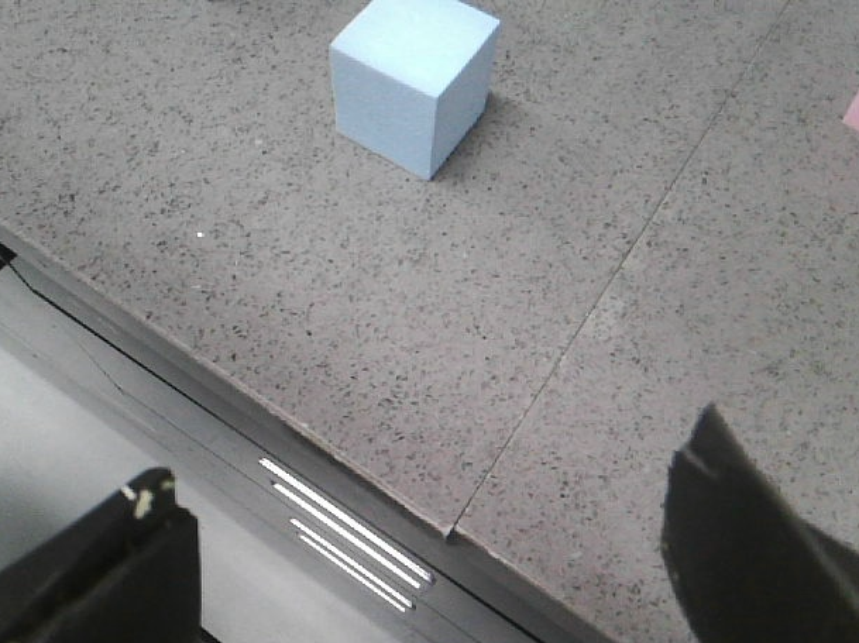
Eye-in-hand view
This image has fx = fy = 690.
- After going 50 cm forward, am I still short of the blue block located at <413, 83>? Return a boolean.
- False
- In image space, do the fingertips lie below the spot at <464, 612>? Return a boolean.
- False
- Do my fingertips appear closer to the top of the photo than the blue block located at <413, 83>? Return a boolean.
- False
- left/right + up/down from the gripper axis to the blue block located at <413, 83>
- Left: 0.4 cm; up: 6.1 cm
